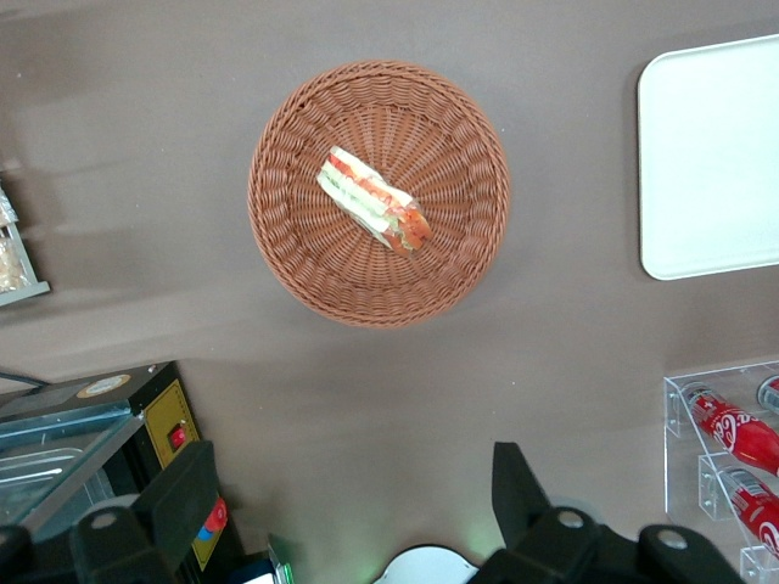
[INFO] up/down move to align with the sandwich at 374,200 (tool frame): up: 10 cm
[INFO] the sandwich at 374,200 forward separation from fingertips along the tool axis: 33 cm
